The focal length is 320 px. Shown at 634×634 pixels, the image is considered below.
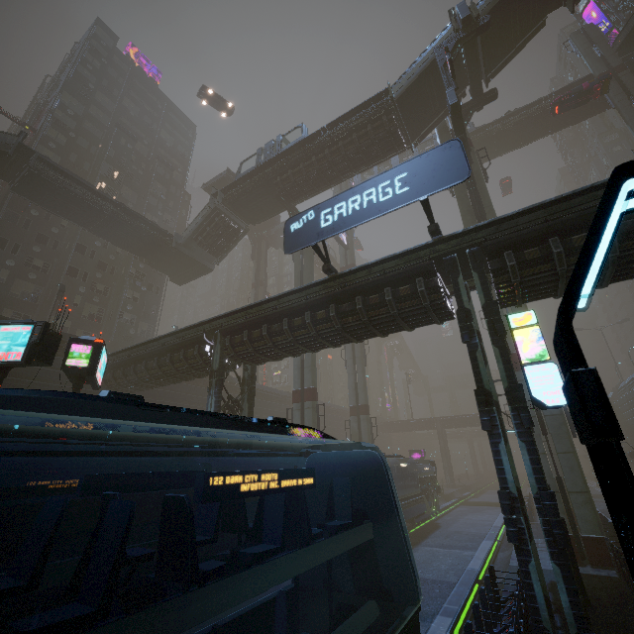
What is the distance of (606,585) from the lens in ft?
40.2

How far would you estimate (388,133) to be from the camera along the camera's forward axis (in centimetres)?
2483

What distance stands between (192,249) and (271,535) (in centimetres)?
3545

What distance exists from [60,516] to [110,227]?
34.9 metres

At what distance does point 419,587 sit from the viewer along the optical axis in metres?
15.6

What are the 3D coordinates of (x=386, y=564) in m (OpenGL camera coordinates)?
(1.34, -4.75, -6.09)

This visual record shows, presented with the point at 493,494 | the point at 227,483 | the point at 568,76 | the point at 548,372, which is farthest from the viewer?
the point at 568,76

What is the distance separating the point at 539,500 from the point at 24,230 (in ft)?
142

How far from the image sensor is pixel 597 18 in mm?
43500

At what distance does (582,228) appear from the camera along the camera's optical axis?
10.4m

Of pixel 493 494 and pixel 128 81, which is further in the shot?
pixel 493 494

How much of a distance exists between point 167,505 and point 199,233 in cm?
3434

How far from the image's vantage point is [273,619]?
559 cm

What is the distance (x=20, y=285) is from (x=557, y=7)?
2058 inches

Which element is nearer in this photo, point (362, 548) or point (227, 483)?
point (227, 483)

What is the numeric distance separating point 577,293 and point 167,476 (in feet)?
18.1

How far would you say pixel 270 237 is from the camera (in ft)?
181

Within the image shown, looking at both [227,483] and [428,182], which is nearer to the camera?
[227,483]

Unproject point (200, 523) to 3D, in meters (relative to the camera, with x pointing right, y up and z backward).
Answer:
(-1.73, -3.07, -4.71)

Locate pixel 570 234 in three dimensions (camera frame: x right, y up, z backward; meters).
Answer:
(8.45, 2.76, -10.58)

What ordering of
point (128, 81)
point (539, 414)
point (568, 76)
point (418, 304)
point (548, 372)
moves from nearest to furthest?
point (548, 372) < point (418, 304) < point (539, 414) < point (128, 81) < point (568, 76)

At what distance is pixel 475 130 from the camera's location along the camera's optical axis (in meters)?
39.8

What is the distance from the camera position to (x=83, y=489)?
392 centimetres
